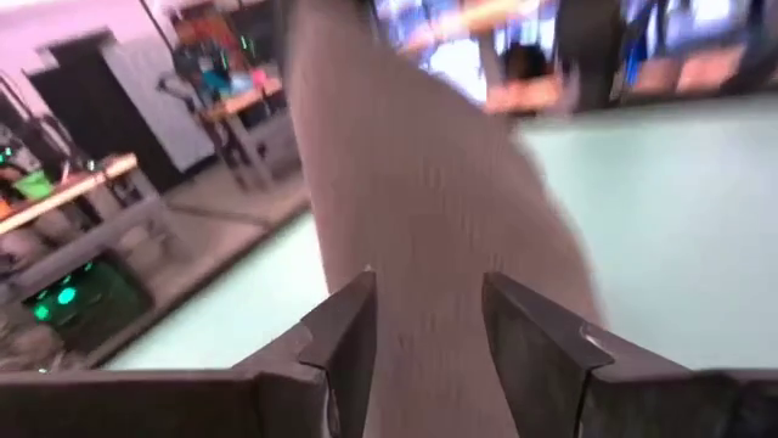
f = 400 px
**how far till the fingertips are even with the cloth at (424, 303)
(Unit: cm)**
3.0 cm.

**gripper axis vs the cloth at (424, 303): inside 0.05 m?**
Yes.

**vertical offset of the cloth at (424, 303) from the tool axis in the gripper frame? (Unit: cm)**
Down 2.3 cm.

